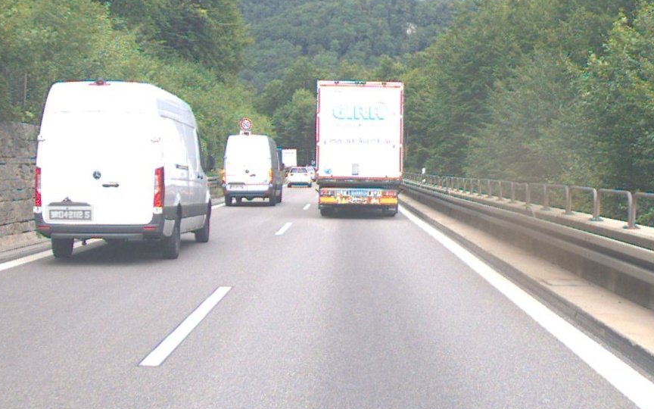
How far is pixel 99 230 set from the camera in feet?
56.6

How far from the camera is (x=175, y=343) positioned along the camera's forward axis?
1061cm

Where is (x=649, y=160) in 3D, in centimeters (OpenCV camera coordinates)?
(804, -104, 3008)

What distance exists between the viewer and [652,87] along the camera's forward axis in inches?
1113

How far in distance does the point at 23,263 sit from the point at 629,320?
1093 centimetres

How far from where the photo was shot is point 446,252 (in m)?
22.2

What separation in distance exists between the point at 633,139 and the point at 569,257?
17.9 metres

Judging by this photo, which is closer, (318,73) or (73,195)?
(73,195)

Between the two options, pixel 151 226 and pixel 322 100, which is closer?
pixel 151 226

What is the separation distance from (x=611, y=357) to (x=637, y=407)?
2121 mm

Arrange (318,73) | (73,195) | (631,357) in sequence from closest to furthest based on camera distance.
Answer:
(631,357) < (73,195) < (318,73)

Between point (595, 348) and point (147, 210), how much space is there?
8.43m

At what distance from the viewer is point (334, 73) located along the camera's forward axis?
35296 millimetres

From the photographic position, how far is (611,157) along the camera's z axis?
35.7 metres

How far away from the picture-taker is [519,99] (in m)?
61.3

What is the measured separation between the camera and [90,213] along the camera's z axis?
17.2m

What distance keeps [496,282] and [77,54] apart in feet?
53.6

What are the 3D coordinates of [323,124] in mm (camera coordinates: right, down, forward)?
(-97, -2194, 35346)

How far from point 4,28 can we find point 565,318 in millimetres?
12366

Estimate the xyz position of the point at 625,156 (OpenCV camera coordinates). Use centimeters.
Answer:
(834, -127, 3368)

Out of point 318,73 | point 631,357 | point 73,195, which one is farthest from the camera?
point 318,73

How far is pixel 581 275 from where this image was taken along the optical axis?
52.3 feet
